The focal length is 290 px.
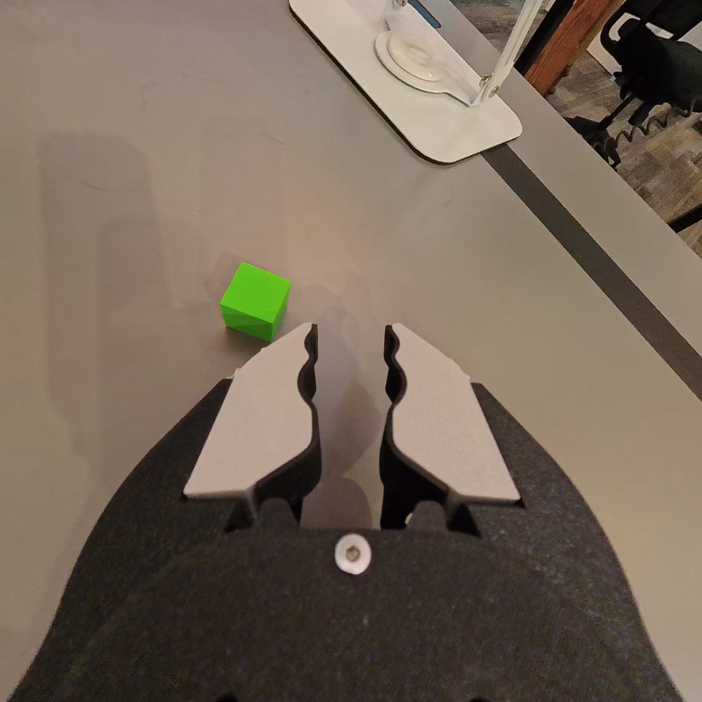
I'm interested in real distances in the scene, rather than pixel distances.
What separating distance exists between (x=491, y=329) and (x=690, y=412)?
0.19 meters

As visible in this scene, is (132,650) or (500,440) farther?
(500,440)

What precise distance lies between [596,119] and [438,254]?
10.307 ft

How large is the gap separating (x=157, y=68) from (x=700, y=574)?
0.49m

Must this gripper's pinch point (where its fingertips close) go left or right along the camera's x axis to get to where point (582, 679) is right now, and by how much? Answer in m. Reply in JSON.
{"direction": "right", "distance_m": 0.029}

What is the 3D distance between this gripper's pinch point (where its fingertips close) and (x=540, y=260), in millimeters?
203

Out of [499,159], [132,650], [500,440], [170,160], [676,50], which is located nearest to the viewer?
[132,650]

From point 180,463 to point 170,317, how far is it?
0.11 m

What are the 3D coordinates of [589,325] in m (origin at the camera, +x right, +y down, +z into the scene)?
(0.193, -0.021, 0.238)

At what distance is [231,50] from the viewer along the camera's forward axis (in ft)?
0.76

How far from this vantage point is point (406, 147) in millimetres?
252

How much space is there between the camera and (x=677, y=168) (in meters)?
2.33

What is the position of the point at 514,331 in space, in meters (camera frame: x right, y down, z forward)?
(0.118, -0.014, 0.213)

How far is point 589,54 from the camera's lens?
8.815ft

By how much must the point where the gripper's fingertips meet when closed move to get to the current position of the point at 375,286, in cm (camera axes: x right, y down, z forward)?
(1.5, -3.2, 4.9)

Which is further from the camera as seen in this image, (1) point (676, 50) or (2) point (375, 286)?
(1) point (676, 50)

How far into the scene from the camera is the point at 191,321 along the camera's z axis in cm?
15.1

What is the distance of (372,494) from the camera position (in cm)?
14.7

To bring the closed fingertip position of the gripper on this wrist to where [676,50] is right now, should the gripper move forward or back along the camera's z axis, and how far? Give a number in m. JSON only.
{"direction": "forward", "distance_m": 1.158}

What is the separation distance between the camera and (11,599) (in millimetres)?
101

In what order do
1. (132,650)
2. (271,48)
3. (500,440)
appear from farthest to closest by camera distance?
(271,48) → (500,440) → (132,650)

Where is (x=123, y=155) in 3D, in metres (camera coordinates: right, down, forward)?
(-0.133, -0.115, 0.173)

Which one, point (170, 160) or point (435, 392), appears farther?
point (170, 160)

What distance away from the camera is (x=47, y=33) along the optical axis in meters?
0.19

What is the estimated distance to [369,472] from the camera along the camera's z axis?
5.90 inches

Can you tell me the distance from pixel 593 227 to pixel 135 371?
1.299ft

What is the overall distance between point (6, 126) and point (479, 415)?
27.2 centimetres
